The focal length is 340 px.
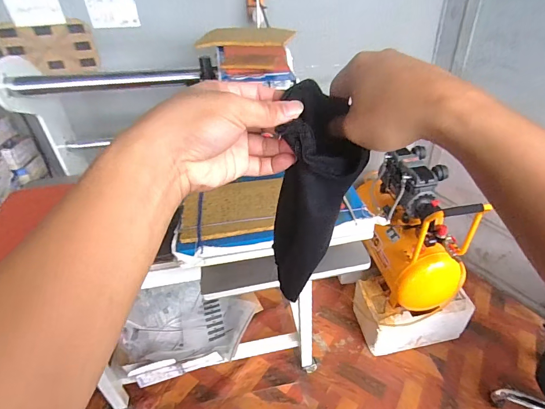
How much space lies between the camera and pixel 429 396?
1390 mm

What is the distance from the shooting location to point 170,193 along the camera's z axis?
0.814 feet

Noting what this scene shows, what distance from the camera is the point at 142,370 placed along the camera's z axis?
122.1 centimetres

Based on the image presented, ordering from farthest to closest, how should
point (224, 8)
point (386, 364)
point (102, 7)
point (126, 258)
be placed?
1. point (386, 364)
2. point (224, 8)
3. point (102, 7)
4. point (126, 258)

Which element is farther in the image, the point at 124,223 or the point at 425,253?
the point at 425,253

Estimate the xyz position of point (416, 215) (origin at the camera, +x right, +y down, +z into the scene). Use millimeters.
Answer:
(599, 45, 1348)

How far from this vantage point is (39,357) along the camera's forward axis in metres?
0.180

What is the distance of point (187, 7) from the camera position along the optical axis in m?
1.360

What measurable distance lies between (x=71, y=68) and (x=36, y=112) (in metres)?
0.301

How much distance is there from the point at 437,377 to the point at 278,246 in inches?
57.52

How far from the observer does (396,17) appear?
5.219ft

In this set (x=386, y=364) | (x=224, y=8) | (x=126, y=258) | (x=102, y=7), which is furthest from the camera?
(x=386, y=364)

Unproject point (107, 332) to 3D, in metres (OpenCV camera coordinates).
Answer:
(-0.098, 0.077, 0.217)

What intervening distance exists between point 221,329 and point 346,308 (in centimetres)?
69.2

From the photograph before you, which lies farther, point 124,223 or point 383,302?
point 383,302

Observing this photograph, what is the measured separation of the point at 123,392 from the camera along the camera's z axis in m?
1.393

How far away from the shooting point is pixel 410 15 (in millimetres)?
1547

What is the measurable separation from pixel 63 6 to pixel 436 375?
2.122 meters

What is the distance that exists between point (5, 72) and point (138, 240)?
1062 millimetres

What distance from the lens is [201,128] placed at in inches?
9.45

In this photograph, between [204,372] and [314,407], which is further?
[204,372]

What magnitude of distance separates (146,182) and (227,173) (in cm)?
7.3

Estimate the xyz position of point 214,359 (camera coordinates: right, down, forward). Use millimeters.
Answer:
(-222, 604, 1358)
